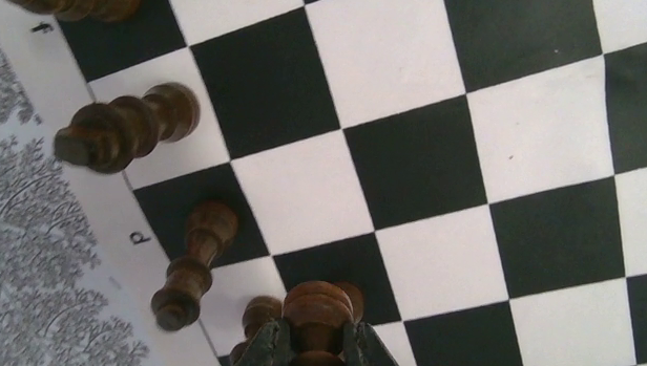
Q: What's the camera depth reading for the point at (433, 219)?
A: 0.149 meters
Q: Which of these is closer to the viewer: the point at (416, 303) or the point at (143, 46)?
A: the point at (143, 46)
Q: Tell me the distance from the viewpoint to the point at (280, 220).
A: 0.153 meters
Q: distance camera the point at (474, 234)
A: 0.150 meters
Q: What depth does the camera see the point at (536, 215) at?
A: 0.146 meters
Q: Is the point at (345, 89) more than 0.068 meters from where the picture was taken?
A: yep
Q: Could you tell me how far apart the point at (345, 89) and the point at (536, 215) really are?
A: 0.073 meters
